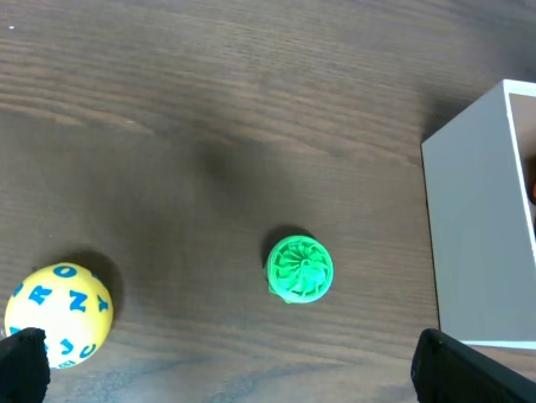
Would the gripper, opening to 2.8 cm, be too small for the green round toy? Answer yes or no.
Yes

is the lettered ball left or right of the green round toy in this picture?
Left

